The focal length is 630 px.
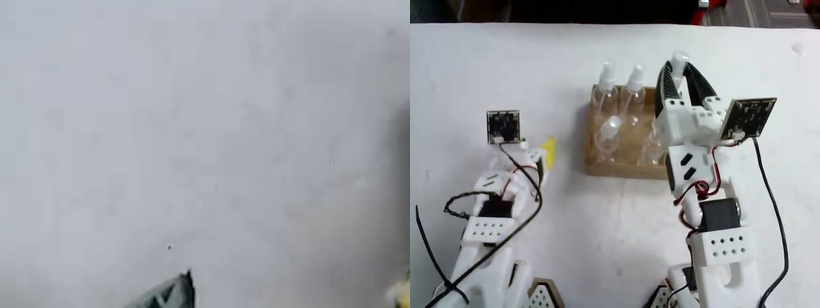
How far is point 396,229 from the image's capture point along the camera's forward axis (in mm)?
227

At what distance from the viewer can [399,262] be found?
21.8cm

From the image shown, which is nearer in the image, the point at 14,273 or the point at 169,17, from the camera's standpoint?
the point at 14,273

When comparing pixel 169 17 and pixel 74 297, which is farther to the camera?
pixel 169 17

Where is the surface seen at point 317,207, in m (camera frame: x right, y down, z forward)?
(0.042, 0.020, 0.231)

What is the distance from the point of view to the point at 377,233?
225 mm

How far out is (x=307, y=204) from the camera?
0.232m

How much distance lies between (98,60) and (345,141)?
10.8cm

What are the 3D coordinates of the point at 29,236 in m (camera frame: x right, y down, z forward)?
(-0.061, 0.029, 0.221)

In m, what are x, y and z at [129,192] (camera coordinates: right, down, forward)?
(-0.028, 0.014, 0.232)

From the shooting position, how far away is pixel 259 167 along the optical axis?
241mm

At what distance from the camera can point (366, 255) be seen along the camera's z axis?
22.0 centimetres

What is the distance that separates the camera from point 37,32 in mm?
278

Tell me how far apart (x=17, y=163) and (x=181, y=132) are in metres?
0.063

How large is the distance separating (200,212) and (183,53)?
79mm

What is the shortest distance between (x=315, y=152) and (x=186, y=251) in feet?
0.219

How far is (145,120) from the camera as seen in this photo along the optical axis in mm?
253

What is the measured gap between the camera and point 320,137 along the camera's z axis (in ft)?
0.820

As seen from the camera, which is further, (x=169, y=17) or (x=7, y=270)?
(x=169, y=17)

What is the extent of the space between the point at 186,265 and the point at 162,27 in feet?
0.381

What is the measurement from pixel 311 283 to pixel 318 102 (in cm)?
8.2
